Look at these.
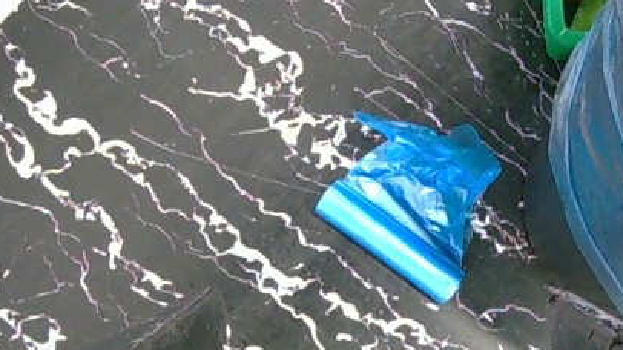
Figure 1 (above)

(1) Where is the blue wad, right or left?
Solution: right
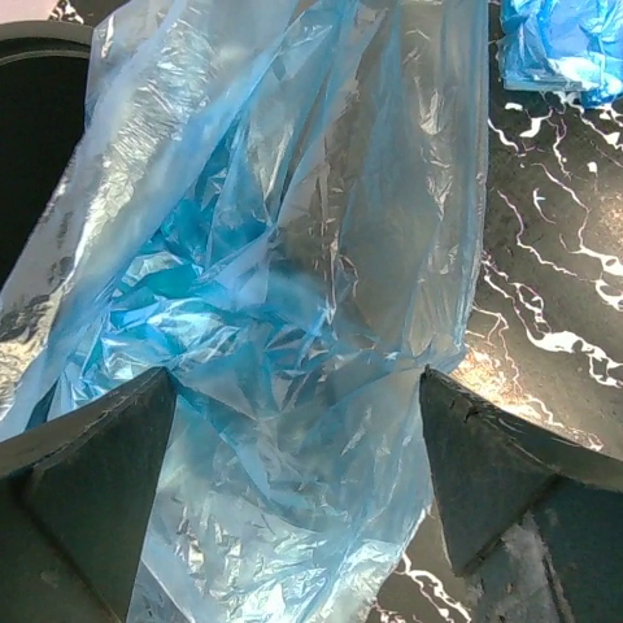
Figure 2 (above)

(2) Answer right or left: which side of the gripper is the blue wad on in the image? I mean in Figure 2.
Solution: right
